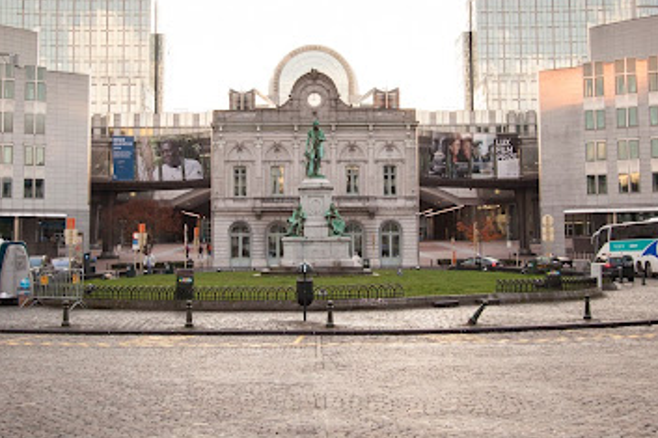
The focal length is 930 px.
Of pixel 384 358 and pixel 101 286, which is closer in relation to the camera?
pixel 384 358

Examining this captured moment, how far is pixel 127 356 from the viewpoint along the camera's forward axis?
2075 cm

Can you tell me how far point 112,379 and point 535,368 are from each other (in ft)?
26.4

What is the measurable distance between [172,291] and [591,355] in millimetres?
19909

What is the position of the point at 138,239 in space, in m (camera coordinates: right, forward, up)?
(-12.86, 62.73, -1.37)

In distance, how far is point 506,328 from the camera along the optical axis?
84.4ft

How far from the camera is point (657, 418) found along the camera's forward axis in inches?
507

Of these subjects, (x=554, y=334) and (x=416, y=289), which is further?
(x=416, y=289)

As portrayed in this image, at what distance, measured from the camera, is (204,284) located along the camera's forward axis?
45791 mm

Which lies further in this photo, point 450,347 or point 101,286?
point 101,286

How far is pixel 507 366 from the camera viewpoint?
60.8 feet

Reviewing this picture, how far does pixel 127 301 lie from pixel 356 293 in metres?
8.36

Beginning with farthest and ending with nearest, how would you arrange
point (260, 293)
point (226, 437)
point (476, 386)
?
point (260, 293) → point (476, 386) → point (226, 437)

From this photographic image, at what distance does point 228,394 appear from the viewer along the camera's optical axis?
15.4 m

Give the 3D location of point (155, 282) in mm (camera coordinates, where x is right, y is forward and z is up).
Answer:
(-9047, 48531, -3290)

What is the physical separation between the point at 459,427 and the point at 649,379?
5720mm

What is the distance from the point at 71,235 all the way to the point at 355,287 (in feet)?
70.1

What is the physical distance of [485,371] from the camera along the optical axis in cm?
1776

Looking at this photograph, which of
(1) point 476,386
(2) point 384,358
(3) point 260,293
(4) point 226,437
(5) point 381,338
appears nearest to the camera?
(4) point 226,437

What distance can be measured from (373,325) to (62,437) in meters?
15.5

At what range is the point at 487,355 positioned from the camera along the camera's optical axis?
20.5 metres

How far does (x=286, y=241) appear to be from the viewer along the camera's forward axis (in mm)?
55880

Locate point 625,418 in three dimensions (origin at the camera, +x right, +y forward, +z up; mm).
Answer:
(4058, 12902, -2723)
